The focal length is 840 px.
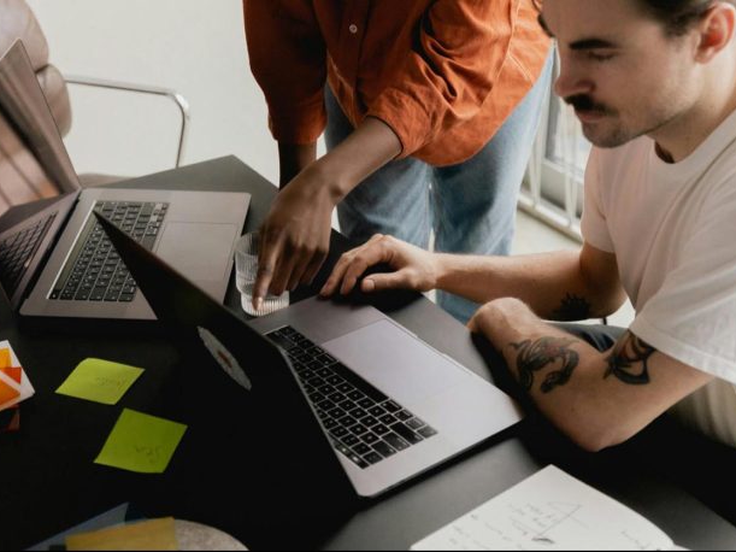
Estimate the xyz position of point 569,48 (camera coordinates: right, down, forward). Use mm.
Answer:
(270, -305, 1125)

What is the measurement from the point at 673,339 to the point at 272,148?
230cm

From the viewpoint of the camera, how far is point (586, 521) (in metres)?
0.84

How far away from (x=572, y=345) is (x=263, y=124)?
2.14 m

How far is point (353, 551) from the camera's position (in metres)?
0.84

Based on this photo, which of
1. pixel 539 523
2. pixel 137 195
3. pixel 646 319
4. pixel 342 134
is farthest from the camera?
pixel 342 134

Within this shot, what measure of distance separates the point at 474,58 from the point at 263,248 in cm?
56

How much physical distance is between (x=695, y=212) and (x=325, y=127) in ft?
3.13

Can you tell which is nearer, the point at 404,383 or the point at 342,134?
the point at 404,383

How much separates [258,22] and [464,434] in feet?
3.24

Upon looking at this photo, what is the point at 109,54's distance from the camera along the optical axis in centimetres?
267

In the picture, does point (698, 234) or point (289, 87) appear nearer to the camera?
point (698, 234)

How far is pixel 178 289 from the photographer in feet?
3.06

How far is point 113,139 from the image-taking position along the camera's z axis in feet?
9.27

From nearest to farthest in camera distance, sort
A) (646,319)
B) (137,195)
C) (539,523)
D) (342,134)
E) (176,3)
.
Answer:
(539,523) < (646,319) < (137,195) < (342,134) < (176,3)

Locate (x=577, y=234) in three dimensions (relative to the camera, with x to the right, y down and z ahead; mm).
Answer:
(725, -144, 2901)

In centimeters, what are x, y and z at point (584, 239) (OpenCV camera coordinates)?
(38, -6, 147)

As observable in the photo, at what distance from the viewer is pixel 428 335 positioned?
119cm

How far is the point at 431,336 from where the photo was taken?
118 centimetres

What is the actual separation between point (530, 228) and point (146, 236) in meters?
1.83

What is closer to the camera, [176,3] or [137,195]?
[137,195]

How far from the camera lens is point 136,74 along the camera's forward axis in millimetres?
2747

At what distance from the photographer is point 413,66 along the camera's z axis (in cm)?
141
